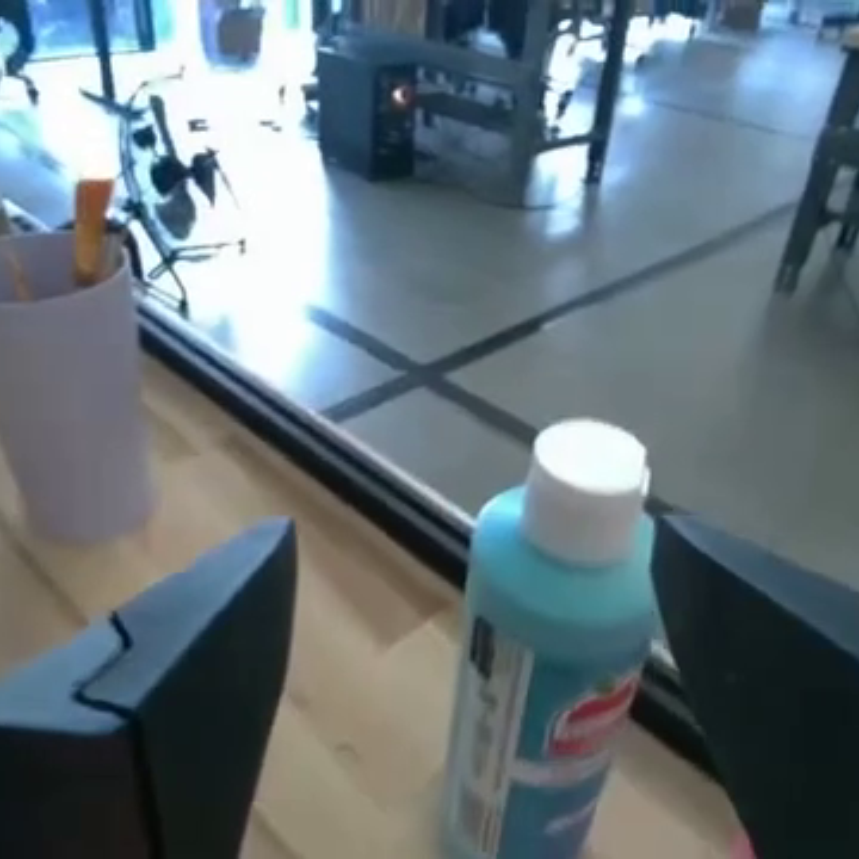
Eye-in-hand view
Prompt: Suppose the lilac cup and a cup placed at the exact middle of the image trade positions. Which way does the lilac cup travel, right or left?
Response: right

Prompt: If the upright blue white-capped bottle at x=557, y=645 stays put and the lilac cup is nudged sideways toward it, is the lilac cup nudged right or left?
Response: right

